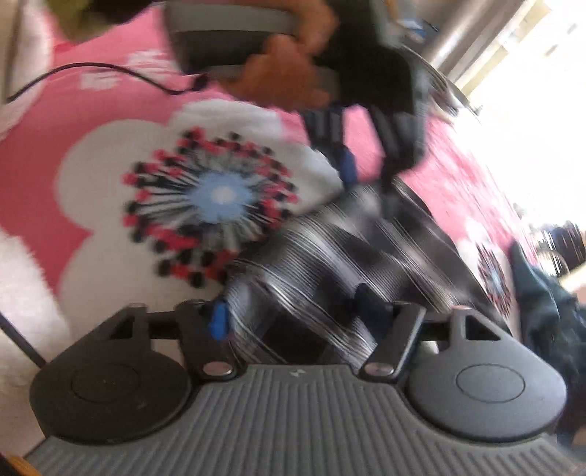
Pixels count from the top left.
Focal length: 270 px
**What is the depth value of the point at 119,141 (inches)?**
7.4

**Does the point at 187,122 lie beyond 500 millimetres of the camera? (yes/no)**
No.

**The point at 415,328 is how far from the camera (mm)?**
76

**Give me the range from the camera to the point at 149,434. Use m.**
0.034

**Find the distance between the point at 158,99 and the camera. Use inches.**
9.0

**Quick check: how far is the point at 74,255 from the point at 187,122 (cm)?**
16.0

